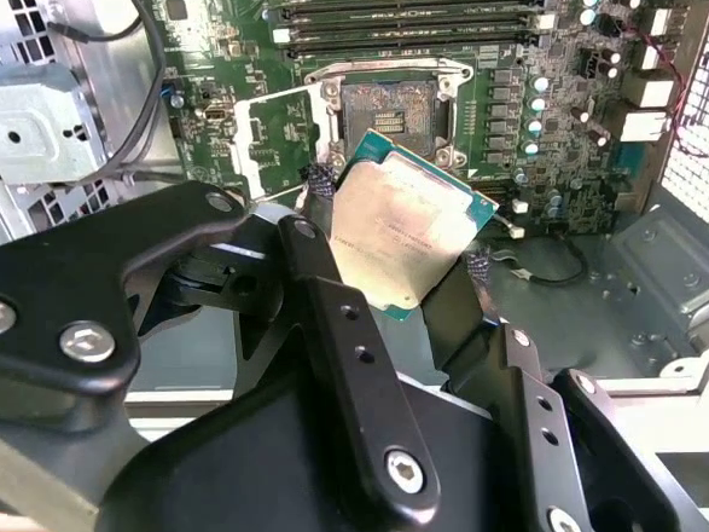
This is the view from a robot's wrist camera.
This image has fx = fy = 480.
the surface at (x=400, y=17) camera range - 10.7 in
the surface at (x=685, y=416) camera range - 9.4 in
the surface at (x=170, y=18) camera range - 10.9 in
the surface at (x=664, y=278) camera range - 10.0 in
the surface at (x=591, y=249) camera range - 13.3 in
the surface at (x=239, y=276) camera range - 4.1 in
